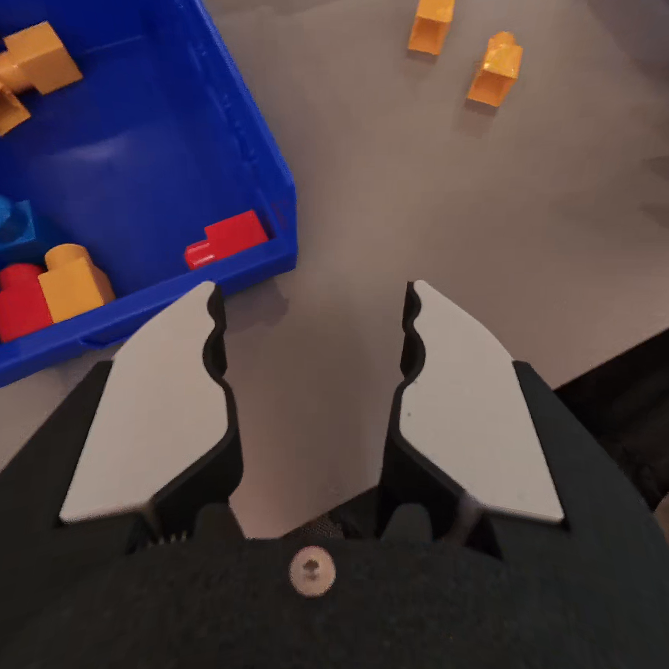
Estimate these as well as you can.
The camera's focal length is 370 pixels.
Work out whether the surface at (631, 331) or the surface at (72, 531) is the more distant one.

the surface at (631, 331)

Which is the far one, the surface at (10, 604) or the surface at (591, 284)?

the surface at (591, 284)

How far into the scene is the surface at (49, 535), counting from the camera?

5.7 cm

depth of the surface at (430, 110)

33.6 cm

depth of the surface at (449, 200)

31.5 cm

what's the real distance the surface at (72, 531) to the surface at (49, 535)

0.3 cm

In the actual world, the surface at (449, 200) is how far from the surface at (10, 604)?

33.6 cm

